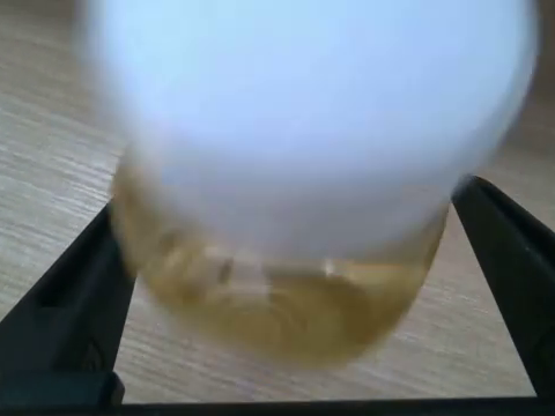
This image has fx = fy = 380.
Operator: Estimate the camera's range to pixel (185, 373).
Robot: That's 18.0 cm.
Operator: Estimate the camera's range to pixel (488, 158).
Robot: That's 23.4 cm.
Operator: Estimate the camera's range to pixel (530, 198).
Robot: That's 22.7 cm.
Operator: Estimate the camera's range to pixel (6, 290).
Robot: That's 19.0 cm.
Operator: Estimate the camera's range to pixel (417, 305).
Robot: That's 19.9 cm.
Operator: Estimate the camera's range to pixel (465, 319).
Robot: That's 19.8 cm.
